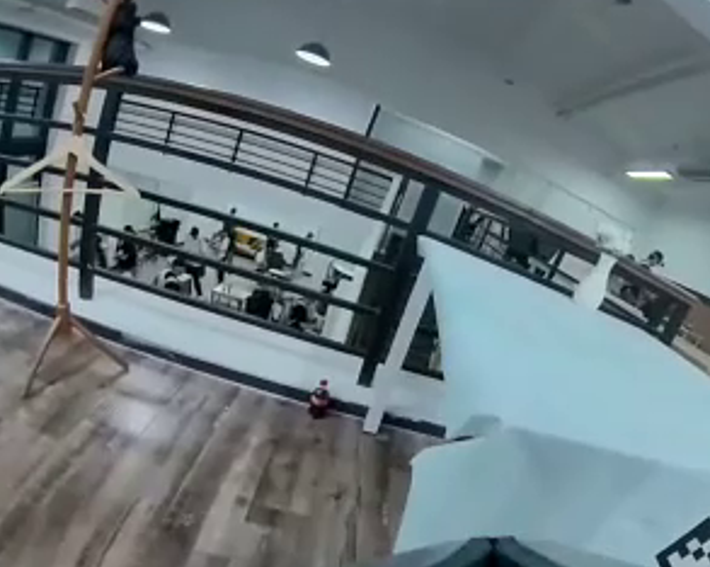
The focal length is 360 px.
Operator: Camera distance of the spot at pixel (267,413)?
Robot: 133 cm
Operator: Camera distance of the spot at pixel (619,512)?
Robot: 26 cm
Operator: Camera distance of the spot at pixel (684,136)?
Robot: 382 cm
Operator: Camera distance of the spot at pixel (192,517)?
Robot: 85 cm
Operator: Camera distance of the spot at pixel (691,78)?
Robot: 278 cm
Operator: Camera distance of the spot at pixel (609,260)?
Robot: 105 cm
